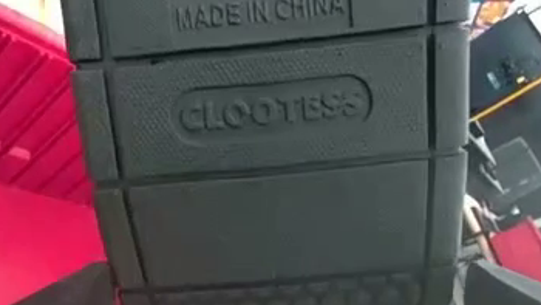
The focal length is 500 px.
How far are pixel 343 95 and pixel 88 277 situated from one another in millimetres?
60

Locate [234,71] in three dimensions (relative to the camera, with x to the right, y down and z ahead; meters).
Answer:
(-0.007, -0.015, 0.097)

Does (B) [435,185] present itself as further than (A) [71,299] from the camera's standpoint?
Yes

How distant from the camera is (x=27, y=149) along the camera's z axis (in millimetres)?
509

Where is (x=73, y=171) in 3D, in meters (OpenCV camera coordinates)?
(-0.223, 0.021, 0.556)

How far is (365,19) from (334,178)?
0.031 metres

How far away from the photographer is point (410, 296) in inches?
4.26

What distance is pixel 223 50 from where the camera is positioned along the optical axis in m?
0.097

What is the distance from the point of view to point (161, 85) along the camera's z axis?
9.8cm

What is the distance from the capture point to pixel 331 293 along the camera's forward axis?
0.354ft

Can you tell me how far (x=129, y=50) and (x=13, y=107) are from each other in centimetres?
42.2

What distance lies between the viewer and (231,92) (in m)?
0.099

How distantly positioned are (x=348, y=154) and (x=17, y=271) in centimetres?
49.9

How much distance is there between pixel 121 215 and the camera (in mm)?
104

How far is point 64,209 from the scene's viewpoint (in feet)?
1.926

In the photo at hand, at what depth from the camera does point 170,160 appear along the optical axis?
0.333 ft

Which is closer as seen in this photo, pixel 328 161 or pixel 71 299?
pixel 71 299

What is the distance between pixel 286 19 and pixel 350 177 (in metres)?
0.033

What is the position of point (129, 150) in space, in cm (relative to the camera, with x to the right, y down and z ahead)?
(-2.9, 0.0, 10.1)
